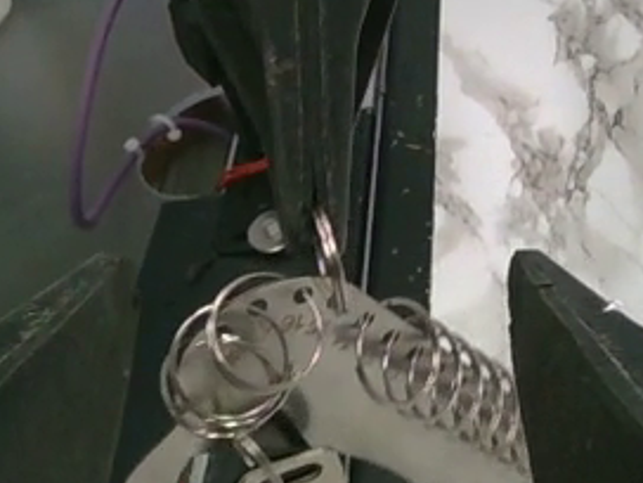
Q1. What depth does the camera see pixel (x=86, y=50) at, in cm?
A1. Looks like 69.8 centimetres.

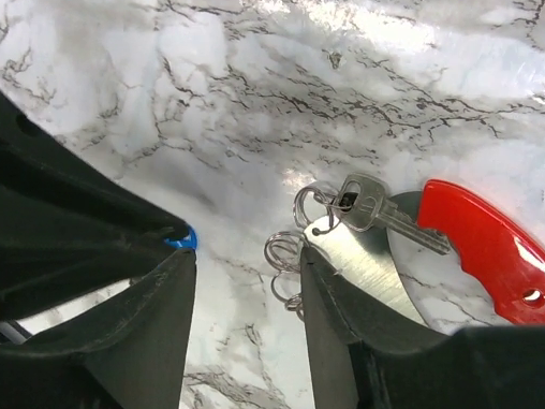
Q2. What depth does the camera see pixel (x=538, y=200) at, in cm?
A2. Looks like 16.4 centimetres.

